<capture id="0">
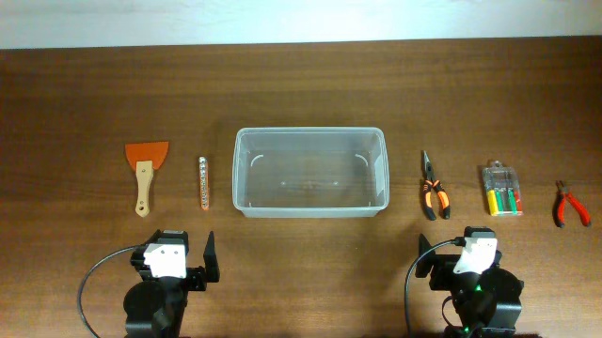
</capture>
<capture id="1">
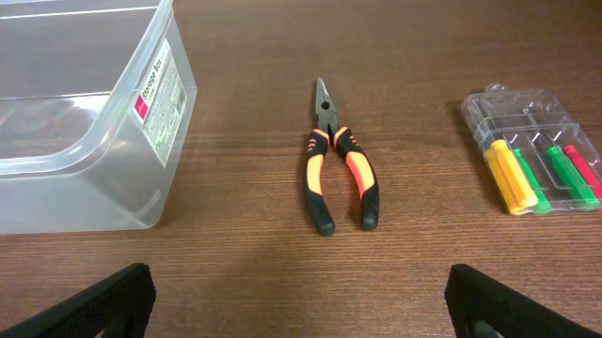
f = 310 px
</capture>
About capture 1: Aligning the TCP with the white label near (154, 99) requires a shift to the left.
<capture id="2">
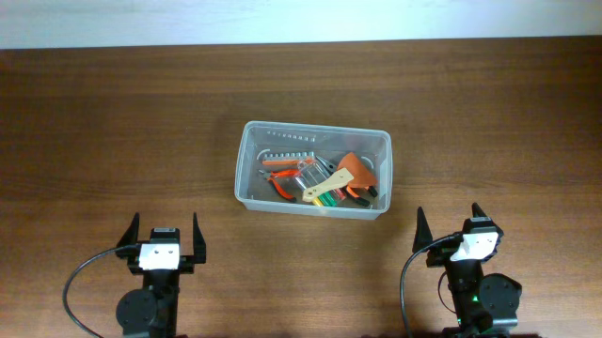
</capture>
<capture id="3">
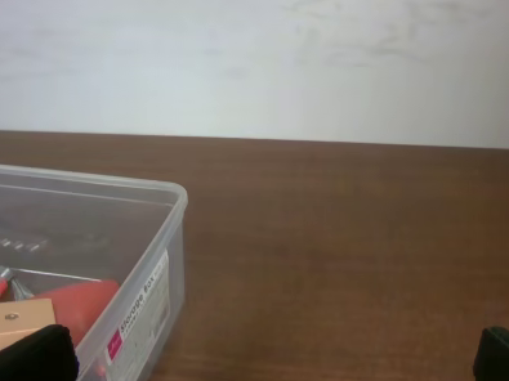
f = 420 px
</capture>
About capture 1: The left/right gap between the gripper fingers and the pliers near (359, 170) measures 0.044 meters right.
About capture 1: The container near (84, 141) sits 0.137 meters from the gripper's fingertips.
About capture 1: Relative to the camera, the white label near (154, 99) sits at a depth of 0.213 meters.
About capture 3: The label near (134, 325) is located 0.154 meters from the end effector's fingertips.
